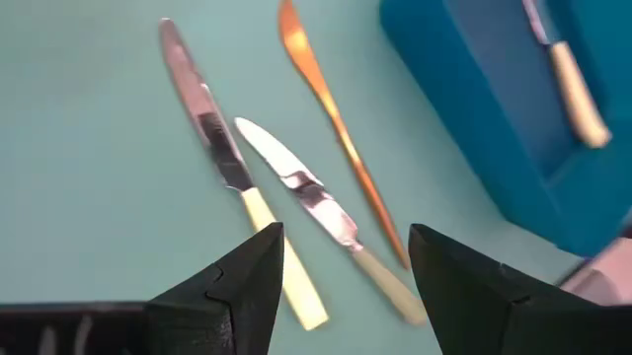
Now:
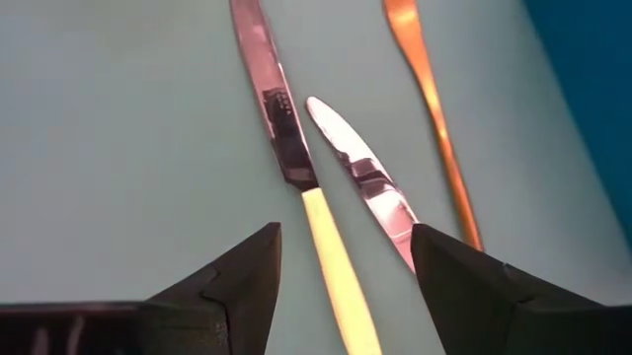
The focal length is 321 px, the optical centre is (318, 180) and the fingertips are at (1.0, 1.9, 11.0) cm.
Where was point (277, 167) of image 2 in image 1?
[216, 175]
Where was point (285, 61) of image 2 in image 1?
[210, 83]
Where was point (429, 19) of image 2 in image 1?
[317, 47]
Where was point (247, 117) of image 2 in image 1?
[183, 132]
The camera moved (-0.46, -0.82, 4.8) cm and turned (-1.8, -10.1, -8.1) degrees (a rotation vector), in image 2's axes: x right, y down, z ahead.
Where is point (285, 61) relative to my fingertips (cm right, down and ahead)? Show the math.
Match in image 1: (210, 83)
Lens distortion: small
With the camera's turn undone = (210, 83) rotated by (1.8, 10.1, 8.1) degrees = (284, 66)
Shift in y = 66 − 61 = 5 px, too small to triangulate
Estimated depth ≈ 13.6 cm
Right of the camera = (x − centre x) × depth ÷ focal length = (285 − 318) × 13.6 ÷ 321 = -1.4 cm
Down from the camera = (y − centre y) × depth ÷ focal length = (61 − 180) × 13.6 ÷ 321 = -5.0 cm
From the fingertips = (right, down, depth) − fingertips = (-1.4, -5.0, 13.6) − (1.0, 1.9, 11.0) = (-2.4, -6.9, 2.6) cm
Between the fingers? no
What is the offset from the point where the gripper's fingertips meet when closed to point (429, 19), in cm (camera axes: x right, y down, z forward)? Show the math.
Match in image 1: (317, 47)
Lens distortion: small
With the camera's turn undone = (317, 47) rotated by (1.8, 10.1, 8.1) degrees = (395, 37)
Shift in x = 395 − 429 = -34 px
Pixels from centre = 395 − 318 = 77 px
Depth = (focal length × move right − pixels from centre × move ahead) ÷ shift = (321 × (-0.46) − 77 × 4.8) ÷ (-34) = (-147.66 − 369.6) ÷ (-34) = -517.26 ÷ (-34) = 15.2 cm
Right of the camera = (x − centre x) × depth ÷ focal length = (429 − 318) × 15.2 ÷ 321 = 5.3 cm
Down from the camera = (y − centre y) × depth ÷ focal length = (19 − 180) × 15.2 ÷ 321 = -7.6 cm
From the fingertips = (right, down, depth) − fingertips = (5.3, -7.6, 15.2) − (1.0, 1.9, 11.0) = (4.3, -9.5, 4.2) cm
Between the fingers? no
